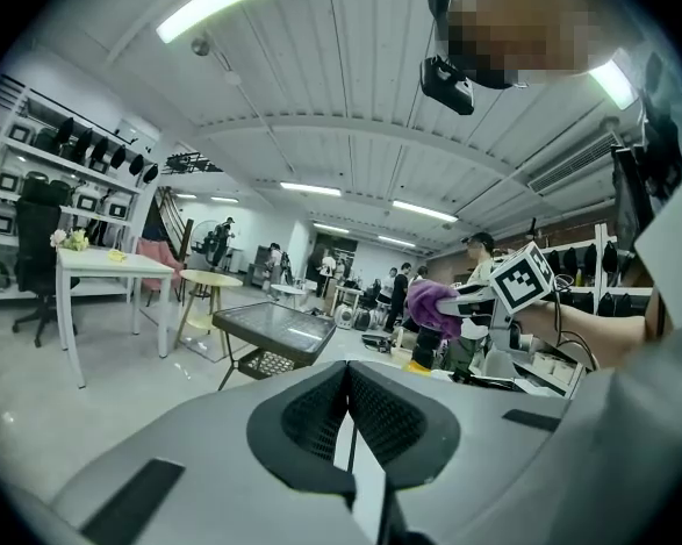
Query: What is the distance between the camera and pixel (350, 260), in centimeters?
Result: 506.9cm.
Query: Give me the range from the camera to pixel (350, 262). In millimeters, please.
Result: 5076mm.
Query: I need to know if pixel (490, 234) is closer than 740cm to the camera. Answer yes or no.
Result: Yes.
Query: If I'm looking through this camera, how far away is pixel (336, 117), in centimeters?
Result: 180.1cm.
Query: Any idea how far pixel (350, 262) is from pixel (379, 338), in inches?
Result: 101.9in.
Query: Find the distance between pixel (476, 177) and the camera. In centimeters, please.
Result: 208.9cm.
